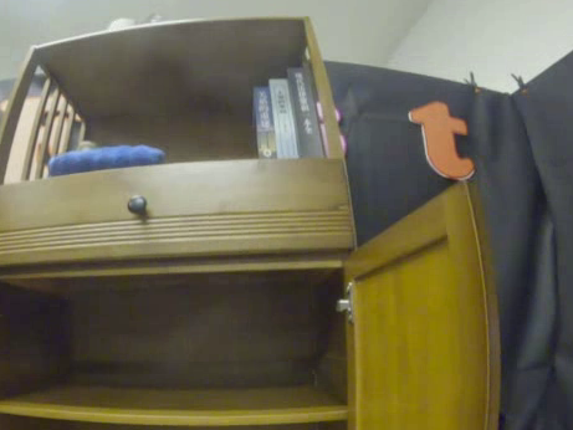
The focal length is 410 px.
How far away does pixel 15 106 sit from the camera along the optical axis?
1.992 ft

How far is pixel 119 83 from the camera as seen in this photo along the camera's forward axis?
88.1 cm

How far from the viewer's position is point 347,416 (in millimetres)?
469

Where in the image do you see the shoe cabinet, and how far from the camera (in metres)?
(179, 359), 0.781 metres

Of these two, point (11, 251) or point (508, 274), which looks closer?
point (11, 251)

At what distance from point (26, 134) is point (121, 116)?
0.889ft

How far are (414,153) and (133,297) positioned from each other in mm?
870

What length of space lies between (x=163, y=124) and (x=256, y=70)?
0.296 m

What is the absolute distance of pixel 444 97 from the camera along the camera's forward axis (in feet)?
4.092

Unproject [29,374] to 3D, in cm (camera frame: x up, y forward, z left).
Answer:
(-30.0, 54.1, 44.9)

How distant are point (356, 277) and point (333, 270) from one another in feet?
0.254

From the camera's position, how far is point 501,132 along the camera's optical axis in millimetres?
1220

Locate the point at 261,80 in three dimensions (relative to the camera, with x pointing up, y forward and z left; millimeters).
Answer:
(387, 957, 51)

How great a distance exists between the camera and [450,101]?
124.5cm

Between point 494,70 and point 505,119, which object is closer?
point 505,119

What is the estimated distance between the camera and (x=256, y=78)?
947 millimetres

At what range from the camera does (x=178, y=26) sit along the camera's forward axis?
751 mm

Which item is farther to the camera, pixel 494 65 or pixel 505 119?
pixel 494 65
